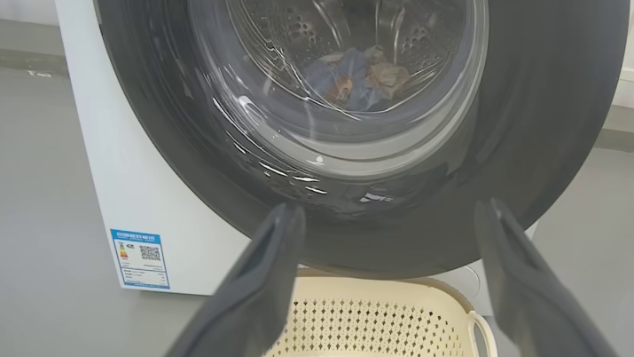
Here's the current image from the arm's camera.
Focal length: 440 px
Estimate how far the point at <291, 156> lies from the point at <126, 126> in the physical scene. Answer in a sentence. A straight line from the point at <126, 126> to the point at <291, 156> would be 19.3 centimetres long.
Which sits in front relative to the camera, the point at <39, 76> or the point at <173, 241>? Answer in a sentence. Weighing the point at <39, 76> against the point at <173, 241> for camera distance, the nearer is the point at <173, 241>.
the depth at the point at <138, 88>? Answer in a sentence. In this image, the depth of the point at <138, 88> is roughly 46.9 centimetres.
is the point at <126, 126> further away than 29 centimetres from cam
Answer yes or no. Yes.
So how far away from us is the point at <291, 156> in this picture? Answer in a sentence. The point at <291, 156> is at a depth of 50.1 centimetres.
